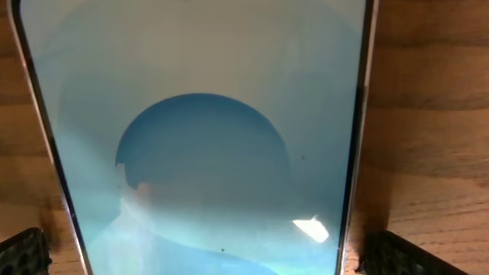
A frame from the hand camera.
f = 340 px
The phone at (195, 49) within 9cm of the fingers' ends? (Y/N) Y.
